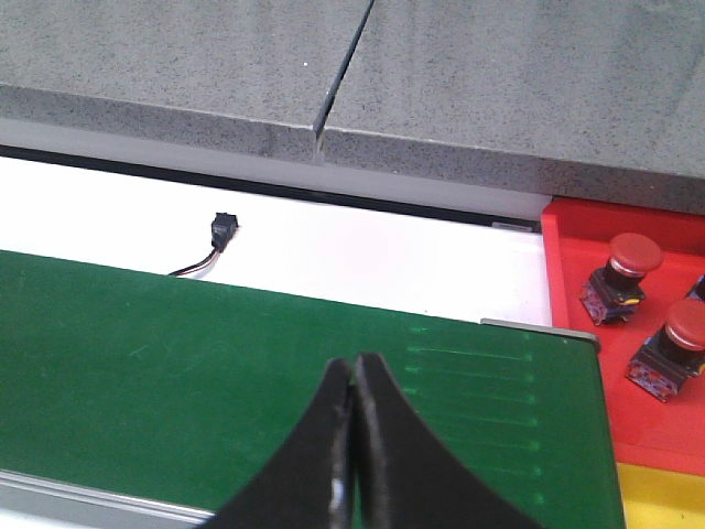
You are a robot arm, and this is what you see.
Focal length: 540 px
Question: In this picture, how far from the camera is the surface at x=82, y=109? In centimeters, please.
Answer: I'd estimate 51.6cm.

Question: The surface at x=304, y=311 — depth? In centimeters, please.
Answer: The surface at x=304, y=311 sits about 37.0cm away.

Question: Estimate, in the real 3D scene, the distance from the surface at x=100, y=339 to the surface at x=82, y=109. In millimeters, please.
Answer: That's roughly 269mm.

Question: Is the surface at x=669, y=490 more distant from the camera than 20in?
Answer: no

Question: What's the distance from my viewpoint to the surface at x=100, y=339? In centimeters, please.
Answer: Maybe 35.1cm.

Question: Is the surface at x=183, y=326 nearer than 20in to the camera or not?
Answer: yes

